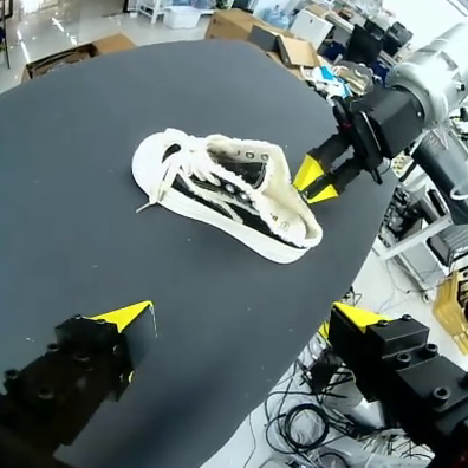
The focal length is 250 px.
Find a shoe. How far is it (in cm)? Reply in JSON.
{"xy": [223, 195], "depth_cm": 26.8}
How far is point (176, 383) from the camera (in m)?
0.213
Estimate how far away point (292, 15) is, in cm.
321.7
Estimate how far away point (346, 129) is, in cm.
25.6
